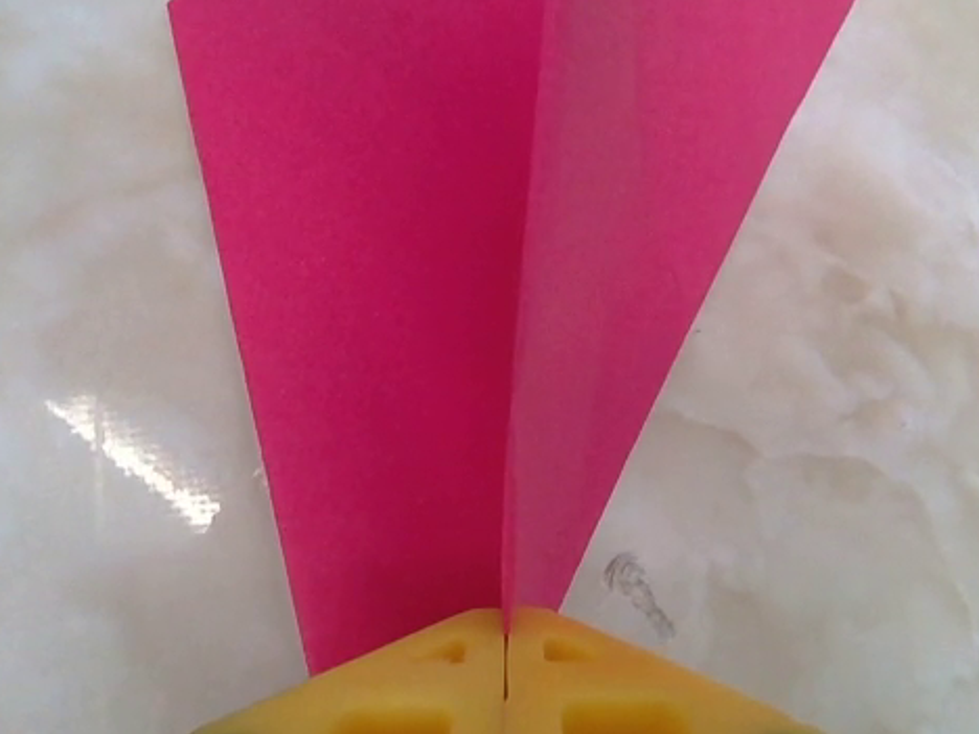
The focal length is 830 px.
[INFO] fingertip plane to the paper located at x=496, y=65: 7.4 centimetres.
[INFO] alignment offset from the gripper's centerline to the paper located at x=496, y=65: 0.2 centimetres left, 5.4 centimetres up.
